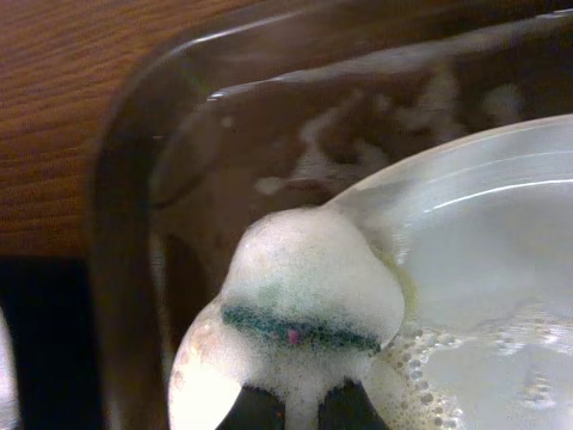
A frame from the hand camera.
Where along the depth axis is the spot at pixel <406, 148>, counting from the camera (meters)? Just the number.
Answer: 0.10
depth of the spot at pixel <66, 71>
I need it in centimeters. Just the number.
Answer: 14
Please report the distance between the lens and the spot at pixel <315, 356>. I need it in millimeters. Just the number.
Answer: 73
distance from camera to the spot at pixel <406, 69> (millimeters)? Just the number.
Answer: 98
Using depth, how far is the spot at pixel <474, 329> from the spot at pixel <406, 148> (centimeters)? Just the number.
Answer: 5
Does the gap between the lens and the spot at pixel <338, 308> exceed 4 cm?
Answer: Yep.
